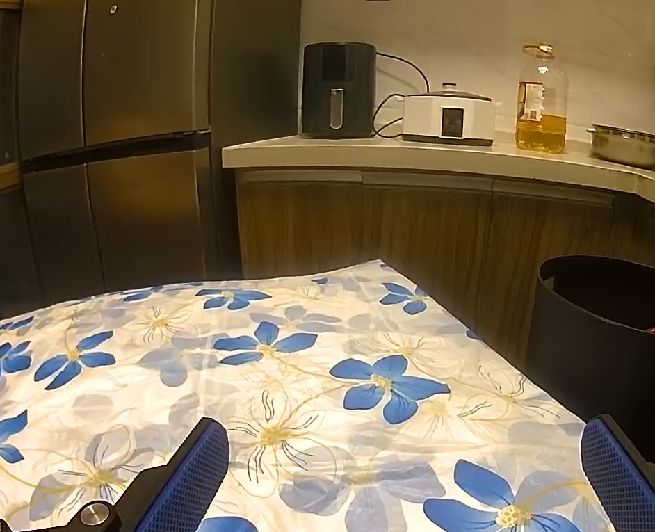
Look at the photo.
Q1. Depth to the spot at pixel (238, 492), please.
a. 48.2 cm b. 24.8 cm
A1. b

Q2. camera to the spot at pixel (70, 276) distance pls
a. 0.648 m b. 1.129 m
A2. b

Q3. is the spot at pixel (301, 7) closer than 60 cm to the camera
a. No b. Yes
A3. a

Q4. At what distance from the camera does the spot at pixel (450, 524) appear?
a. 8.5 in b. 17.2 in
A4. a

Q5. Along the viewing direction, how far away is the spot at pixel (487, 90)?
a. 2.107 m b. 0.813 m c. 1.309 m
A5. c

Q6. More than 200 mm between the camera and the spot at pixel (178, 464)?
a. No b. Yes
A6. a

